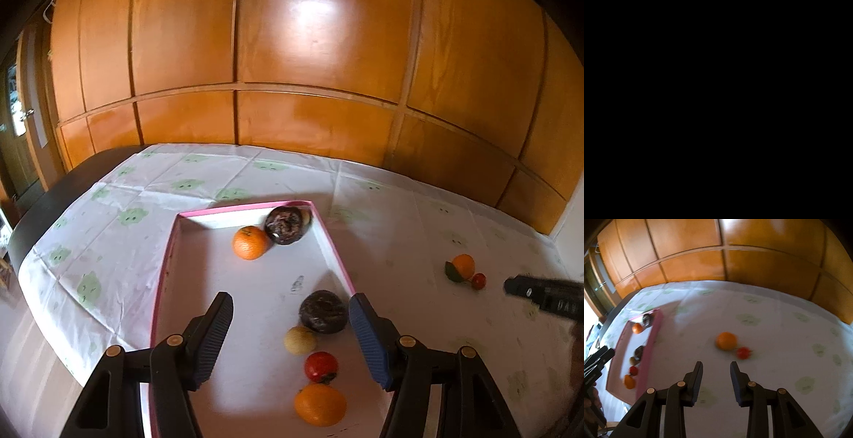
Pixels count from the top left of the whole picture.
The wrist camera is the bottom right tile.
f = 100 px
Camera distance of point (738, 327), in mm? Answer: 253 mm
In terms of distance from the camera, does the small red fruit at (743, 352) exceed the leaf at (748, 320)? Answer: No
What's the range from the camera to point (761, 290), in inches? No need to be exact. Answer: 13 in
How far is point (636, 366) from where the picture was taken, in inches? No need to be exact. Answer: 8 in
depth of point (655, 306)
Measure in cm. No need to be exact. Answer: 37 cm
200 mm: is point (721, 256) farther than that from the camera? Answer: Yes
